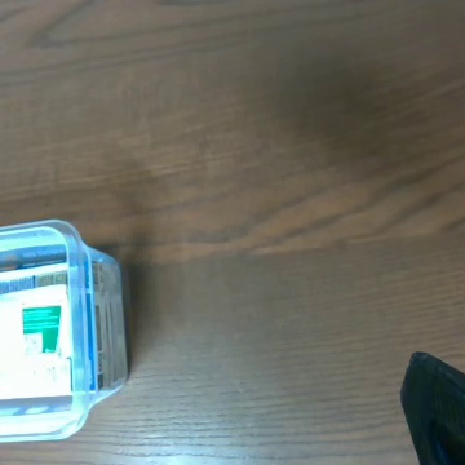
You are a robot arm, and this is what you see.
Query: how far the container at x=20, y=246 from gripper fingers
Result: About 23.9 centimeters.
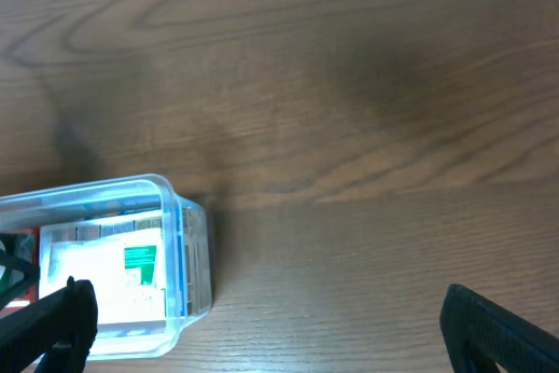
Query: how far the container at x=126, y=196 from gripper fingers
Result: About 24.4 centimeters.
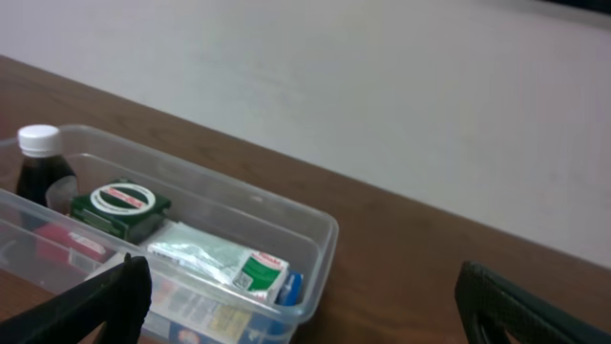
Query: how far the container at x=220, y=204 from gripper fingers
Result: About 24.3 centimeters.
